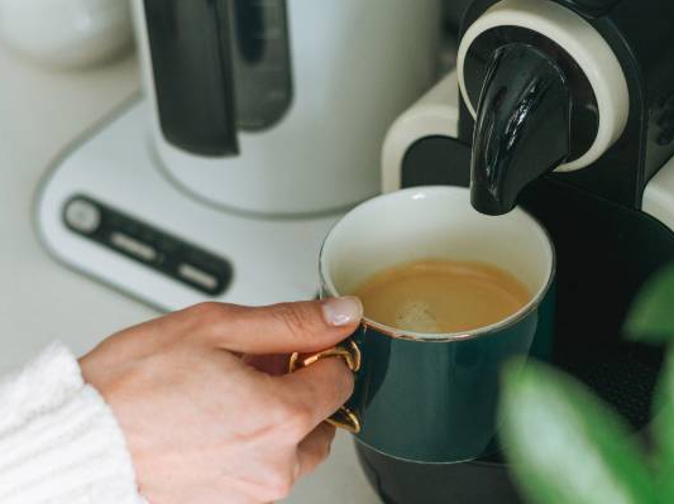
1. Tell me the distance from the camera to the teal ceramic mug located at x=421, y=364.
0.772 m
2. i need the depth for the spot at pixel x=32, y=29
1.127 m
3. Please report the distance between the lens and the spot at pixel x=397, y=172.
0.886 m
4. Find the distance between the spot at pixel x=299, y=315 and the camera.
0.785 m
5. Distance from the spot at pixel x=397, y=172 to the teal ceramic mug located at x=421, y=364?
0.138 m
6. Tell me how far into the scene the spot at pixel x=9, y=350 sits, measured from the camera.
0.987 m
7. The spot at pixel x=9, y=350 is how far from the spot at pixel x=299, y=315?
0.250 m
